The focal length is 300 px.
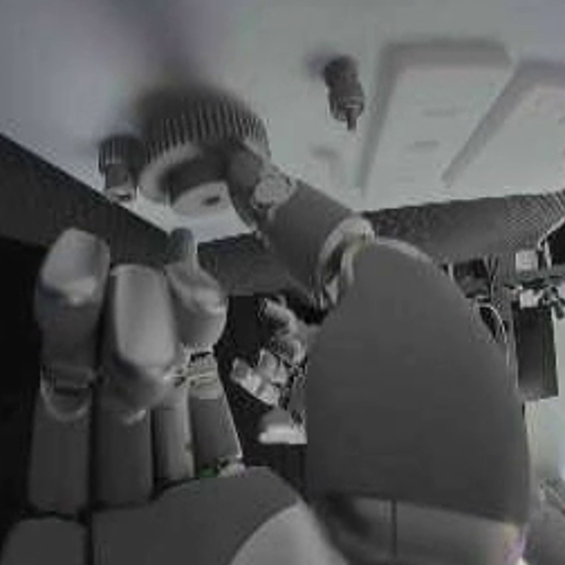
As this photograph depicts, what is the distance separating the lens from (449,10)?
77 mm

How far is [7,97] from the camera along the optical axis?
0.251 ft

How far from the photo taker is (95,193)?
173mm

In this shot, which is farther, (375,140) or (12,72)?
(375,140)

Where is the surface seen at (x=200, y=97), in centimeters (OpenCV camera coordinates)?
(-3.2, -6.1, 11.1)

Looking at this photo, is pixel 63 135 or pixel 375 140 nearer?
pixel 63 135

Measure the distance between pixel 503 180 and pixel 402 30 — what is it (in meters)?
0.176

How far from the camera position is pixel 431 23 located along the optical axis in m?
0.083

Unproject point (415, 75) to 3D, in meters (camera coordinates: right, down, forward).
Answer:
(0.052, -0.063, 0.100)

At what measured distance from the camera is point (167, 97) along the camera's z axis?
0.107m

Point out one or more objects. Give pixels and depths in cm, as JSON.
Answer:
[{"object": "toothed gear", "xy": [198, 142], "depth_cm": 11.2}]

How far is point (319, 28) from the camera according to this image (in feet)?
0.287

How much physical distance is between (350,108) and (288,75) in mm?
26

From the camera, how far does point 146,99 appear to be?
10.6 centimetres

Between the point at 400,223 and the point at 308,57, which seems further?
the point at 400,223

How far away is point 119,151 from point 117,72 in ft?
0.123

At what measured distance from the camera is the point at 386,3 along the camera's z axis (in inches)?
3.06

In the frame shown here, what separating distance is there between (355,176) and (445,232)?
23.8 centimetres
